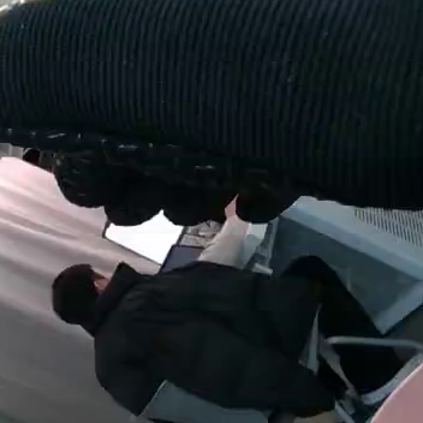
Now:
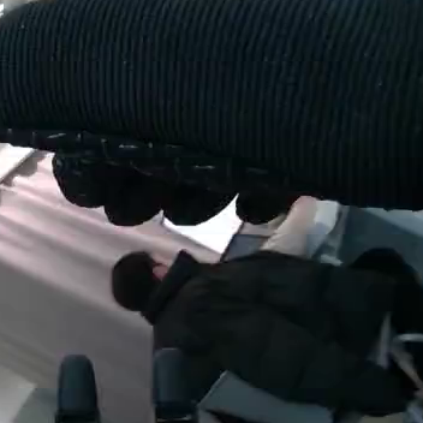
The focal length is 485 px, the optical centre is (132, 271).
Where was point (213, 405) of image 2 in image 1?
[155, 413]
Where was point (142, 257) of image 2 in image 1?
[84, 270]
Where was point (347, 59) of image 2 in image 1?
on the gripper
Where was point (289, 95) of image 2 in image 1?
on the gripper
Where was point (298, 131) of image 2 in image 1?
on the gripper
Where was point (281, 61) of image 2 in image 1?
on the gripper
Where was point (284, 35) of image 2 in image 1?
on the gripper
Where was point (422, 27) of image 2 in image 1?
on the gripper
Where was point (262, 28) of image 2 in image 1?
on the gripper
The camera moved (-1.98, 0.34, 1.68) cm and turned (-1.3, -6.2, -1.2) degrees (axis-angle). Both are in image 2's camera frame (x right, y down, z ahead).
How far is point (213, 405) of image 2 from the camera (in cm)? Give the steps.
In image 1: (155, 413)
Lens distortion: small
Corrected for the turn = (155, 413) rotated by (1.3, 6.2, 1.2) degrees = (205, 404)
Disparity in x = 205 - 213 = -8 px, too small to triangulate
Depth ≈ 105.3 cm
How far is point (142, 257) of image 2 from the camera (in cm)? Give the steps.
In image 1: (84, 270)
Lens distortion: small
Corrected for the turn = (84, 270) rotated by (1.3, 6.2, 1.2) degrees = (137, 259)
Disparity in x = 137 - 142 = -5 px, too small to triangulate
Depth ≈ 136.1 cm
